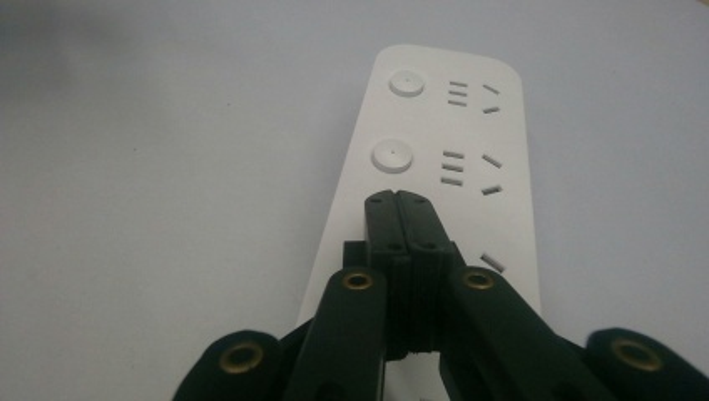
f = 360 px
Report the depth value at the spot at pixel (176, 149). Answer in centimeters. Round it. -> Looks like 17 cm.
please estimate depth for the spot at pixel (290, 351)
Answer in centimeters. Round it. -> Roughly 6 cm from the viewpoint.
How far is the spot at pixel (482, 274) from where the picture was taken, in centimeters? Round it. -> Close to 7 cm.
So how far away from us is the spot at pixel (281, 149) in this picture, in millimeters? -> It's roughly 177 mm from the lens.
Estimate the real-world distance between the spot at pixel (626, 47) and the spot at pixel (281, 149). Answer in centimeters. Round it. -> It's about 25 cm.
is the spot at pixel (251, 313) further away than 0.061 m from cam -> Yes.
